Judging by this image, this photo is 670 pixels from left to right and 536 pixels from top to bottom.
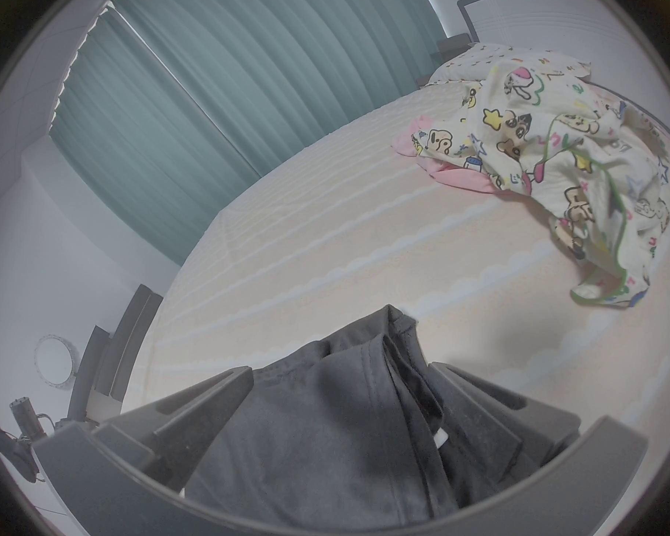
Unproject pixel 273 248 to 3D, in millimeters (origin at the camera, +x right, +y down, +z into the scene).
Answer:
(-114, -37, 349)

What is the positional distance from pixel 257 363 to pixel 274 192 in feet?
1.90

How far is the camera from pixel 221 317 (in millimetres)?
302

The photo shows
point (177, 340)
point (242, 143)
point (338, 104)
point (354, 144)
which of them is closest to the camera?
point (177, 340)

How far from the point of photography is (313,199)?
40.0cm

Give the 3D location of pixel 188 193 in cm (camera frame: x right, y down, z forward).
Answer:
(-129.7, -67.1, 137.9)

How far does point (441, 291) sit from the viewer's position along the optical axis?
0.15 meters

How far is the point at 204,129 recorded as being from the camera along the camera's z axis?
1.05m

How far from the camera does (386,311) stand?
0.479 feet

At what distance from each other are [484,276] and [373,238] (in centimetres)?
12.9

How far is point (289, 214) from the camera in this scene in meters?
0.42

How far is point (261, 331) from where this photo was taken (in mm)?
229

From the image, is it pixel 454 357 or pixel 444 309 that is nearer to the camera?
pixel 454 357

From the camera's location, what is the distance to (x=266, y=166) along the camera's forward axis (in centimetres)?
132.9

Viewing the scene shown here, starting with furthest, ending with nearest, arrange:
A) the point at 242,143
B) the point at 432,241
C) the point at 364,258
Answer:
the point at 242,143 > the point at 364,258 > the point at 432,241

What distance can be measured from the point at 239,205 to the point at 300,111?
801mm

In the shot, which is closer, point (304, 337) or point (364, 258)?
point (304, 337)

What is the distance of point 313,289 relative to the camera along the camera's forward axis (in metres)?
0.23

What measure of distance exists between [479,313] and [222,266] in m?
0.52

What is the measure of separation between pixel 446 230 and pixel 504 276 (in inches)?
2.95

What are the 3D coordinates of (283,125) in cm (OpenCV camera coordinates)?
(-35.9, -99.1, 112.8)

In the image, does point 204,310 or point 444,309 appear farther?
point 204,310

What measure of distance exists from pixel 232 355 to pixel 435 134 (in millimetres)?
395
